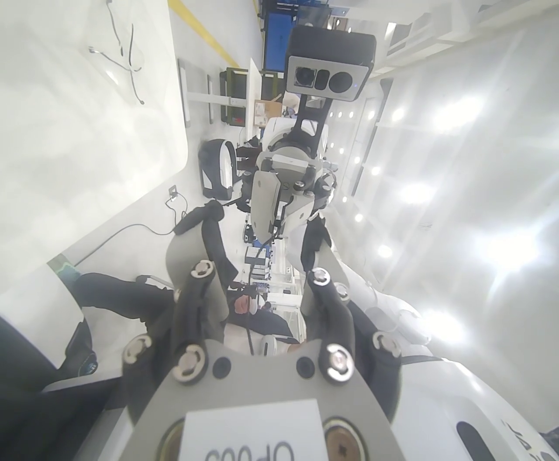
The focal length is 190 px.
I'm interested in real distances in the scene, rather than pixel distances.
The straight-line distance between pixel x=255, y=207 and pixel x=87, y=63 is 0.279 metres.
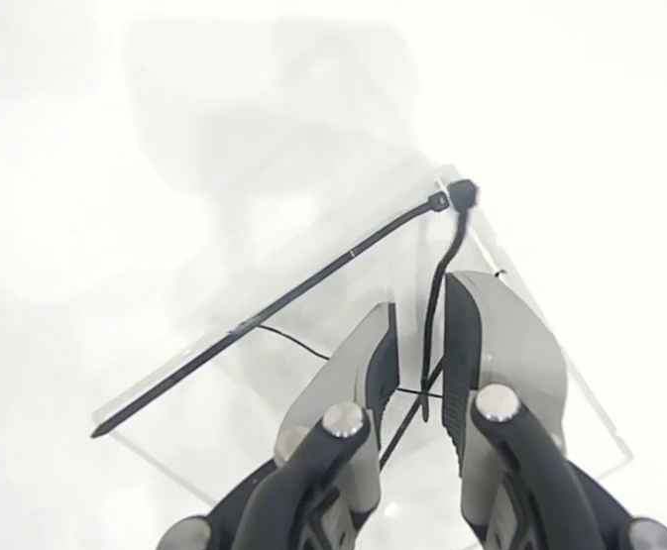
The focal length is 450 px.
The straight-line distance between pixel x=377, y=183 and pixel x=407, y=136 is 0.015 metres.
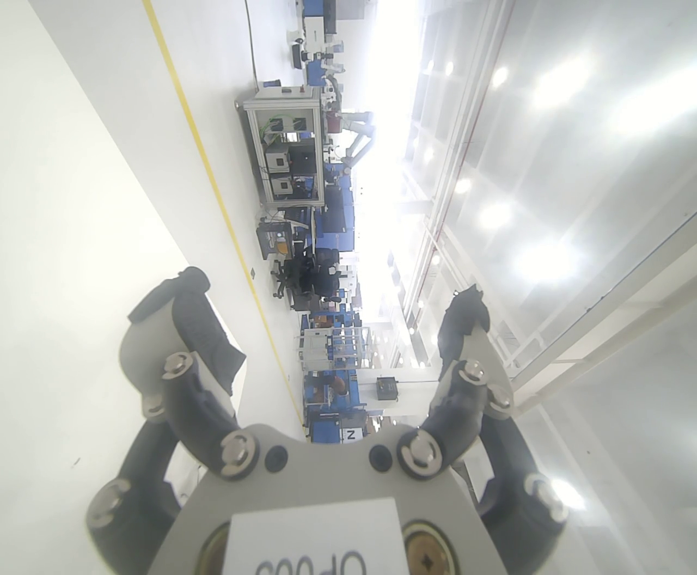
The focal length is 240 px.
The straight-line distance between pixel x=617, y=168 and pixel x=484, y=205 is 1.895 metres.
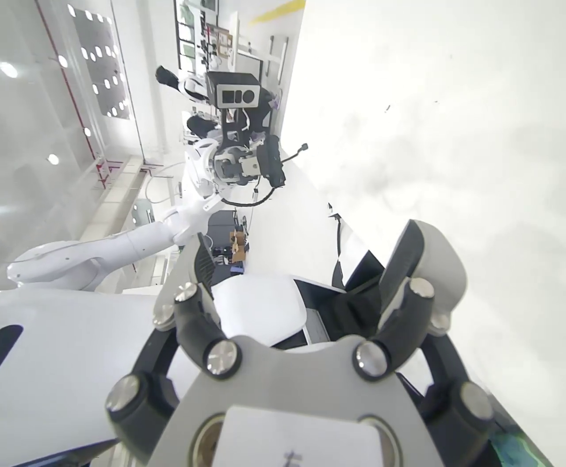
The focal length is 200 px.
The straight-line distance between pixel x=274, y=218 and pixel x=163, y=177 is 4.859 metres.
